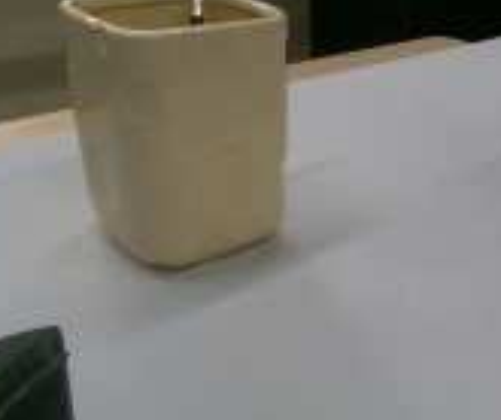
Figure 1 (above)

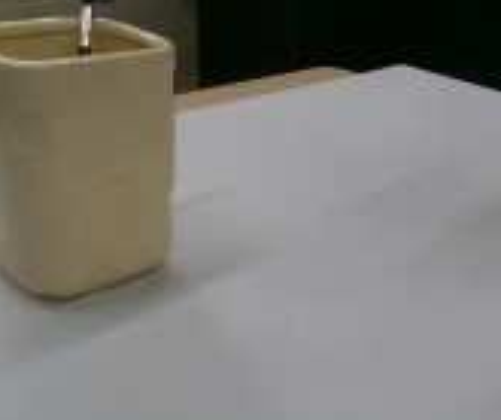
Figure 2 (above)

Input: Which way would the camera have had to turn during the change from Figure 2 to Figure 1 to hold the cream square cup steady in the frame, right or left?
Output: right
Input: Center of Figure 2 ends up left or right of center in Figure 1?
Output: right
